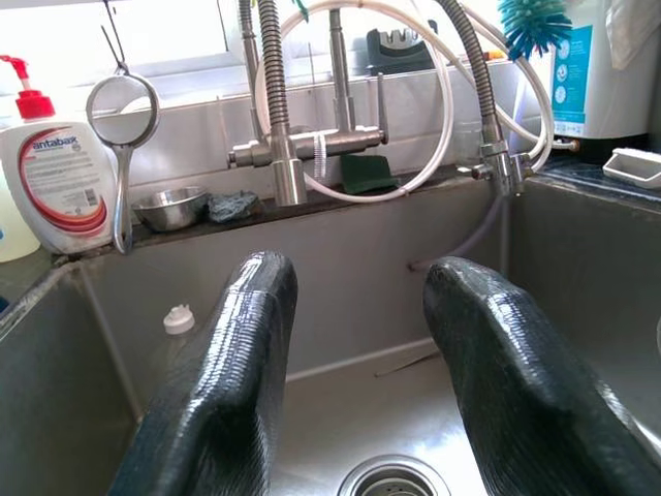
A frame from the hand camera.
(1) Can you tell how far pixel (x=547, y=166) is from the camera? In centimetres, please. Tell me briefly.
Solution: The depth of pixel (x=547, y=166) is 49.8 cm.
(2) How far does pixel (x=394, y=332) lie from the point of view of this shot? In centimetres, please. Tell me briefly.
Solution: Pixel (x=394, y=332) has a depth from the camera of 58.3 cm.
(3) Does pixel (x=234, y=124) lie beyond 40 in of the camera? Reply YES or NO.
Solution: NO
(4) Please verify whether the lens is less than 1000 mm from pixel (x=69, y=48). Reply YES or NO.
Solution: YES
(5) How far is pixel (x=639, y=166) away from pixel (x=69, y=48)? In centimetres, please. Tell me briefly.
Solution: The estimated distance from pixel (x=69, y=48) to pixel (x=639, y=166) is 66.1 cm.
